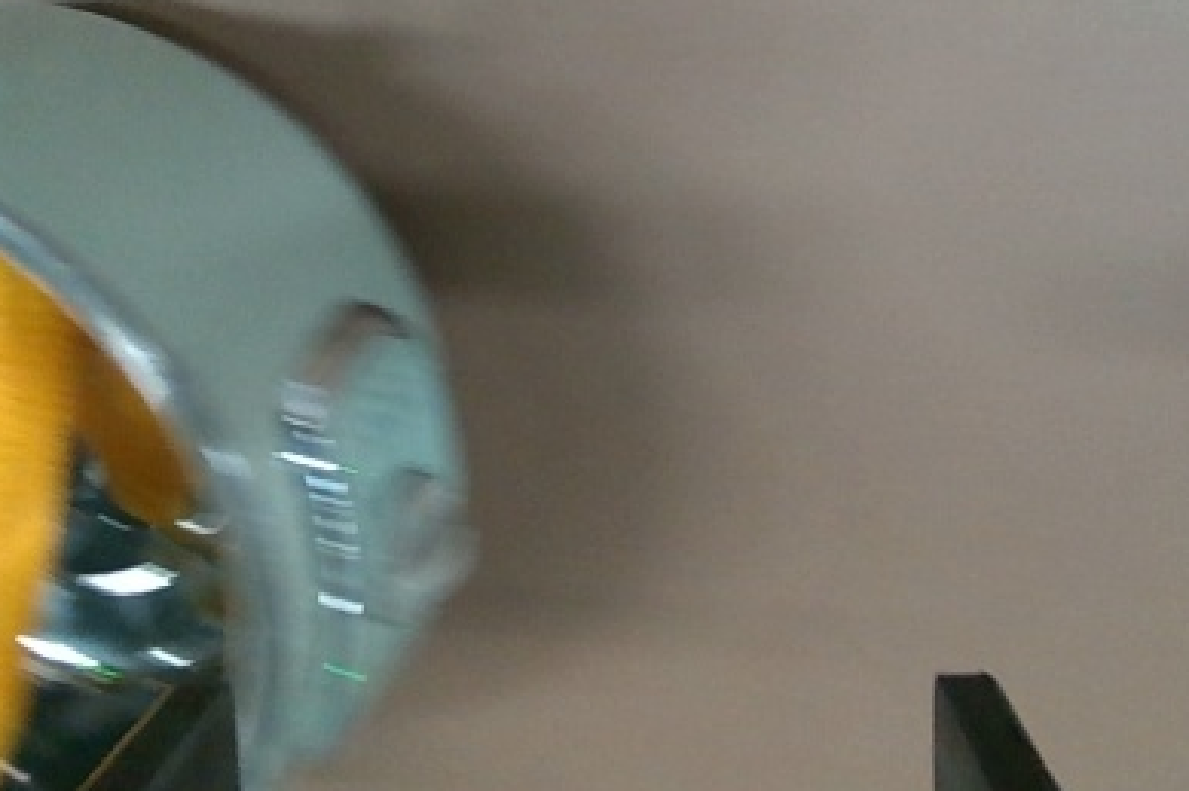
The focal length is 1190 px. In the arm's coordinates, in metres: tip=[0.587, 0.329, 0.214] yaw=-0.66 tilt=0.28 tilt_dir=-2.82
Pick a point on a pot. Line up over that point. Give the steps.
Pot: at (313, 410)
Where the gripper would land: (739, 216)
Gap right in the image ~ -0.093 m
Gap up in the image ~ -0.020 m
Image right, in the arm's axes = (cos(yaw), sin(yaw)) = (cos(-0.66), sin(-0.66)) = (0.790, -0.613)
Image up, in the arm's axes = (-sin(yaw), cos(yaw)) = (0.613, 0.790)
Move = gap right * image right + gap up * image up = -0.093 * (0.790, -0.613) + (-0.020) * (0.613, 0.790) = (-0.086, 0.041) m
Goal = tip + move = (0.587, 0.329) + (-0.086, 0.041) = (0.501, 0.370) m
Distance to move = sqrt((-0.086)**2 + 0.041**2) = 0.095 m
Lined up to begin with (within 0.02 m)? 0.095 >= 0.02, so no
